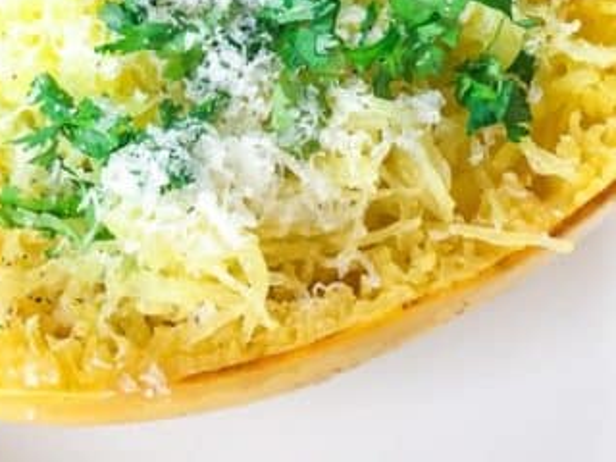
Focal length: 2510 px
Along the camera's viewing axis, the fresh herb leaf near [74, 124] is 54.7 centimeters out.
